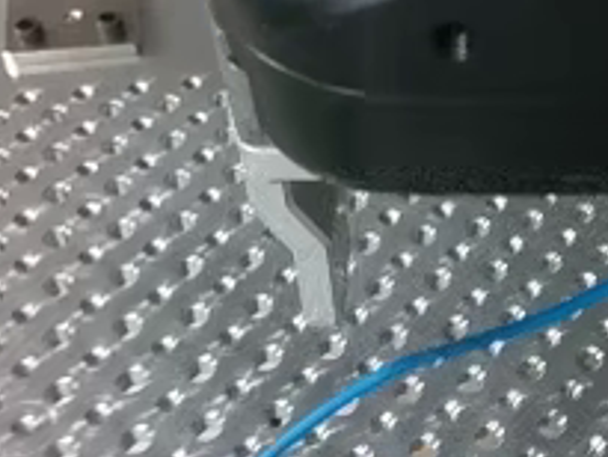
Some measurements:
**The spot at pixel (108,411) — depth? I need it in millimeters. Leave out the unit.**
273

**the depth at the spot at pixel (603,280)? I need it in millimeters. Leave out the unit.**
298

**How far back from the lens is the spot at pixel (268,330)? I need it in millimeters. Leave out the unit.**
289

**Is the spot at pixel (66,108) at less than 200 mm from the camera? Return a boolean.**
False

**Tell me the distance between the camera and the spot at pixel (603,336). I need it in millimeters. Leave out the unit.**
284

